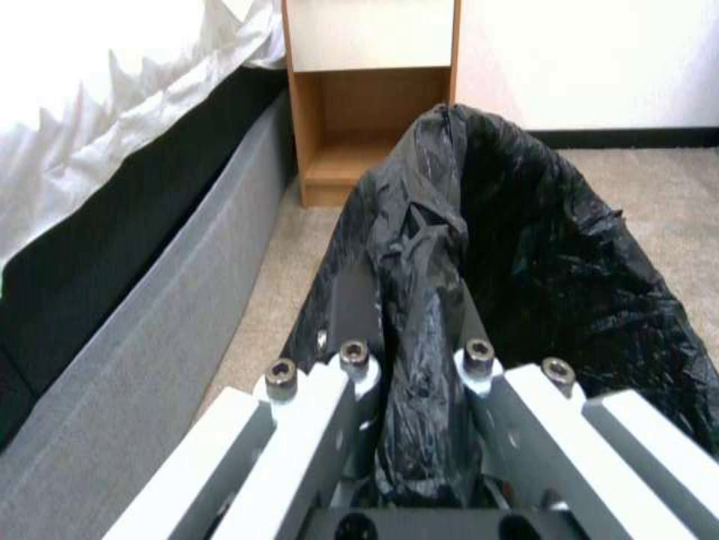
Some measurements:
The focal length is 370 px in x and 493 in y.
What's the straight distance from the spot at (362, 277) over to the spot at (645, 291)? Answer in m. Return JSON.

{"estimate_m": 0.180}

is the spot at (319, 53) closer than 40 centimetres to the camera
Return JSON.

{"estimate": false}

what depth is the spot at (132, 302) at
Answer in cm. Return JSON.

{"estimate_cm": 47.9}

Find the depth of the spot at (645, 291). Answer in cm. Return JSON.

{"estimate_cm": 20.2}

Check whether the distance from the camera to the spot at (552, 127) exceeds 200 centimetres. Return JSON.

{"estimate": false}

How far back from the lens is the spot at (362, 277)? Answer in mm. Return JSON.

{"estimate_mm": 118}

